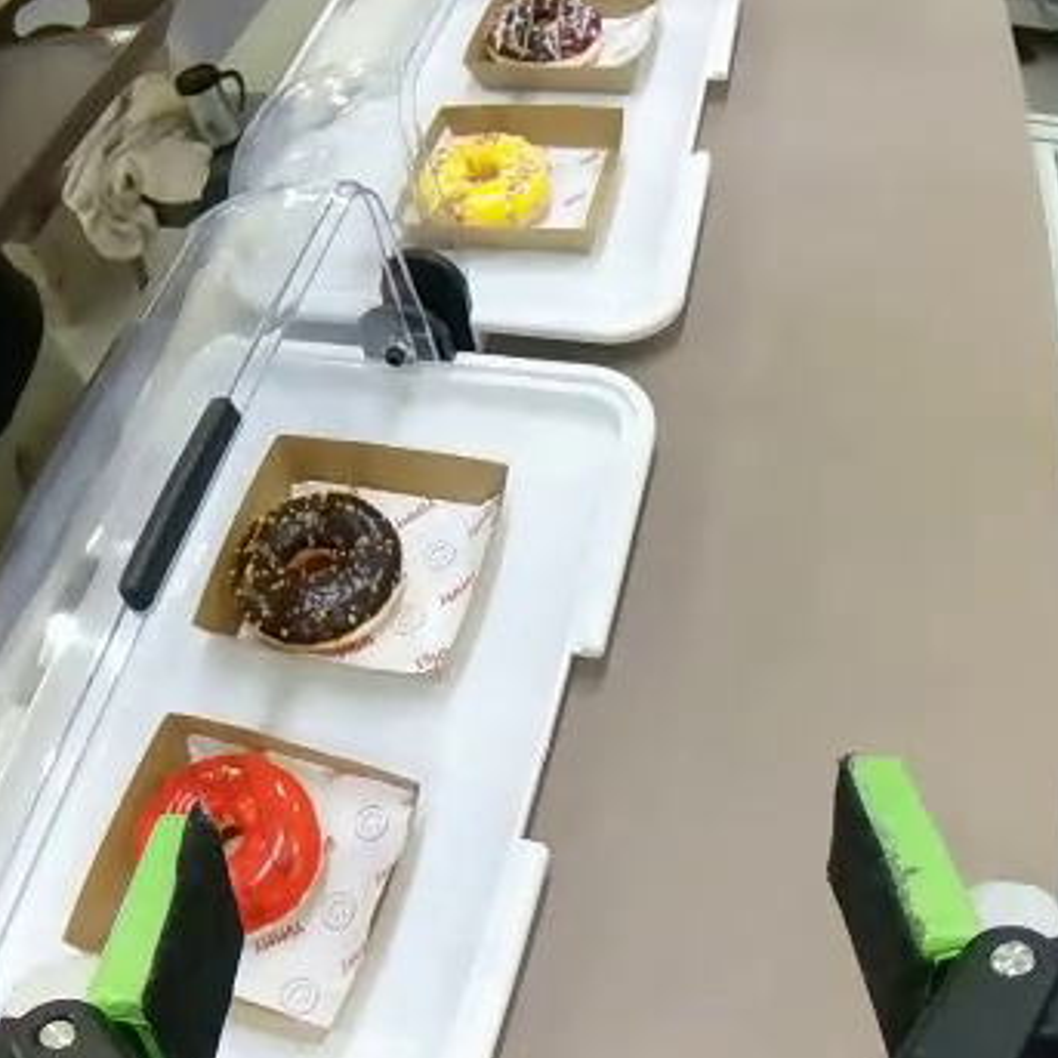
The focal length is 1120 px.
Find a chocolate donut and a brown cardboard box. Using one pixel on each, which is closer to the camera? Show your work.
Chocolate donut: pixel (319, 572), depth ≈ 58.5 cm
Brown cardboard box: pixel (544, 124), depth ≈ 78.7 cm
Compare the depths: 58.5 < 78.7
Closer to the camera: chocolate donut
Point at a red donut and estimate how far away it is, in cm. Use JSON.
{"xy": [257, 803], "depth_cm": 50.6}
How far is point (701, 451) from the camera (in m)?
0.619
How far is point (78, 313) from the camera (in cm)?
204.0
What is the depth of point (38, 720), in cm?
38.9
